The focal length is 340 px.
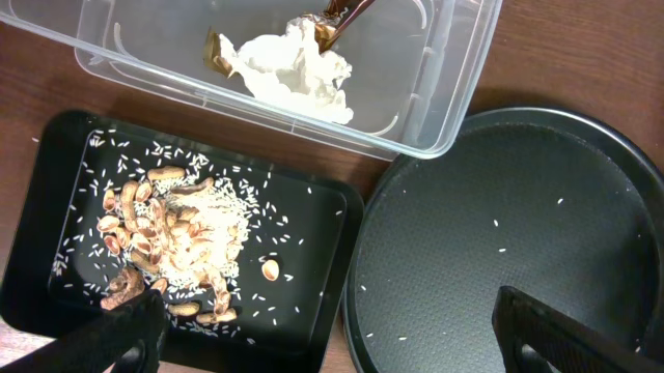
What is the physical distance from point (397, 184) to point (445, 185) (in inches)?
1.94

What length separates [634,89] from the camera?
358 mm

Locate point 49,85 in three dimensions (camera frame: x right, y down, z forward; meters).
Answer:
(-0.261, -0.094, 0.307)

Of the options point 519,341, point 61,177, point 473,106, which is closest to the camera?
point 519,341

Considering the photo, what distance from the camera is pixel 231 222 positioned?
1.050ft

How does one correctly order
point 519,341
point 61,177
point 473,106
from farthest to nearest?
point 473,106 > point 61,177 > point 519,341

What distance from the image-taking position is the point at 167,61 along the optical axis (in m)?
0.31

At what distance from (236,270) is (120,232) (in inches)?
4.34

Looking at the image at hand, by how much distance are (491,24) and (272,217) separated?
0.785ft

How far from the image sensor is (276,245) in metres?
0.33

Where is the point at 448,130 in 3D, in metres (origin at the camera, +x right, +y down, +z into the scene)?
(0.081, -0.040, 0.234)

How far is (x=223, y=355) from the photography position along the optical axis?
31.2 centimetres

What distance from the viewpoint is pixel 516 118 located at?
0.34 m

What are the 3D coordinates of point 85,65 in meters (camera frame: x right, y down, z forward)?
(-0.226, -0.111, 0.305)

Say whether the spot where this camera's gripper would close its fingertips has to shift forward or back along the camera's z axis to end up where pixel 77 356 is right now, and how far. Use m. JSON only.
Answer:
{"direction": "back", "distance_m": 0.032}

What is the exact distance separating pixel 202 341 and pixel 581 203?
0.41 meters

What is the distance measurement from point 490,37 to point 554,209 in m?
0.21

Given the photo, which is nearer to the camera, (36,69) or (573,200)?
(36,69)

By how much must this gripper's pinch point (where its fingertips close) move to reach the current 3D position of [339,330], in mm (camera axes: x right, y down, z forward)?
(8, 110, 242)

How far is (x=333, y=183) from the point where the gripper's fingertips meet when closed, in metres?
0.23

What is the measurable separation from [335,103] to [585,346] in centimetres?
22.0

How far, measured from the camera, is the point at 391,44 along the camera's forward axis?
330 mm

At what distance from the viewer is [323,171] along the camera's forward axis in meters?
0.33

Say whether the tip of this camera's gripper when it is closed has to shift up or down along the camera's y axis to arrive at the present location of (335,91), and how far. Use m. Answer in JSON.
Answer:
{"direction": "up", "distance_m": 0.107}

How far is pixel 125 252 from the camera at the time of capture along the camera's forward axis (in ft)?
1.03

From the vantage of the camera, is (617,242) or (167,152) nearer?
(167,152)

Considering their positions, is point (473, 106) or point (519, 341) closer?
point (519, 341)
